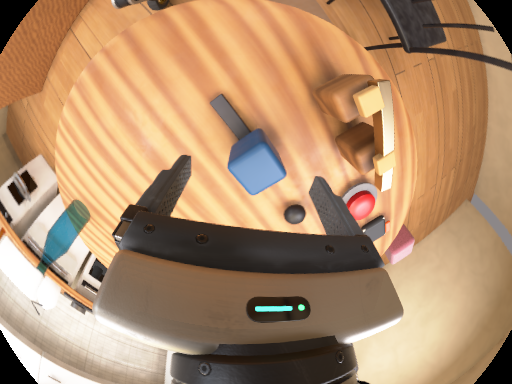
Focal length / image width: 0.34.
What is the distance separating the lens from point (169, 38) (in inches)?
6.71

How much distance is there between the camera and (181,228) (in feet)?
0.20

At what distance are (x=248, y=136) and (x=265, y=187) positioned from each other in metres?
0.08

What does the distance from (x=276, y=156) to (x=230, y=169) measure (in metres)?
0.06

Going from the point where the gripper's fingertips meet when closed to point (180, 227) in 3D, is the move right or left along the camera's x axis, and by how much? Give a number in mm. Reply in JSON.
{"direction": "left", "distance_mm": 26}

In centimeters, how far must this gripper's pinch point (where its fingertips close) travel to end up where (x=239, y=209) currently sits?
22.2

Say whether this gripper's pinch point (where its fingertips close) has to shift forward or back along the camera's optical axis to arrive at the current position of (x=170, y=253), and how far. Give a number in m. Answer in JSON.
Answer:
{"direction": "back", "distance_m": 0.102}

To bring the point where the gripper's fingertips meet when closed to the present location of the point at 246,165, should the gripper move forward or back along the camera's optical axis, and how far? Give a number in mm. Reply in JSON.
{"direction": "forward", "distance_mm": 57}

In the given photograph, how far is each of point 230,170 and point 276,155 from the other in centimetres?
6.1

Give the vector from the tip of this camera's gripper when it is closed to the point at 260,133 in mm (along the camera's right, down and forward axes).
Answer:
(8, -64, 77)

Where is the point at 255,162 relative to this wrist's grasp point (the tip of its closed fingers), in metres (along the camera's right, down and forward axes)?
(0.001, -0.020, 0.055)

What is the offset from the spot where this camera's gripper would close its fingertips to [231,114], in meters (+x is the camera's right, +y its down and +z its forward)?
(-0.035, -0.102, 0.094)

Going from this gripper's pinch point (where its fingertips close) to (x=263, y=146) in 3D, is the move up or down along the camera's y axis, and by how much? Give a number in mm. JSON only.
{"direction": "up", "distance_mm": 38}

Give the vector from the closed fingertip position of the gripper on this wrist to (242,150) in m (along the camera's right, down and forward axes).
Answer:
(-0.015, -0.037, 0.063)

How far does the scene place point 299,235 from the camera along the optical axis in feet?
0.23

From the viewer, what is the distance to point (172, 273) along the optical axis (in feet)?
0.14

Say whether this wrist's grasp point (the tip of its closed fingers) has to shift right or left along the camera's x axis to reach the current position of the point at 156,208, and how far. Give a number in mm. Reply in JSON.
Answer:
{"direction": "left", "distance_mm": 50}

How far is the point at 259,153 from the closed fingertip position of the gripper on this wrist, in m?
0.06

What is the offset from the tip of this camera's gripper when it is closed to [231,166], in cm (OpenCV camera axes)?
(-2.8, -1.6, 5.8)

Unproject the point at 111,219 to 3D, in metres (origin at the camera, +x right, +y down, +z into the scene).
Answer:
(-0.405, 0.077, 0.369)
